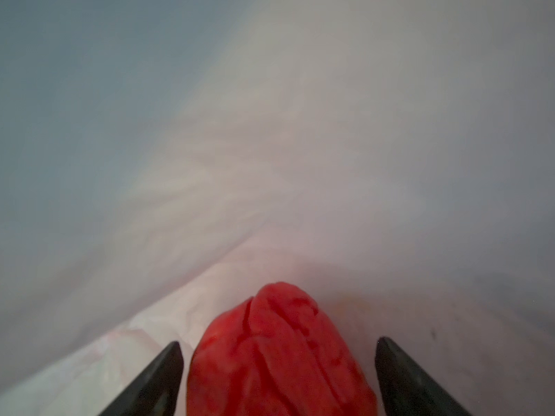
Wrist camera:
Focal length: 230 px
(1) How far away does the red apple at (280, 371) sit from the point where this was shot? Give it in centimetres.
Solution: 7.5
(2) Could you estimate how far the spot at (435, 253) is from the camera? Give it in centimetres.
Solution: 11.1
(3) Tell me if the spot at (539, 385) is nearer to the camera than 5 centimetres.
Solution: no
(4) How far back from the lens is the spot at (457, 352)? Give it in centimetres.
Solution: 9.4
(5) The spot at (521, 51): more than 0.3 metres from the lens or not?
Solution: no
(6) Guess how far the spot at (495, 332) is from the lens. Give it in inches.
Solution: 3.6
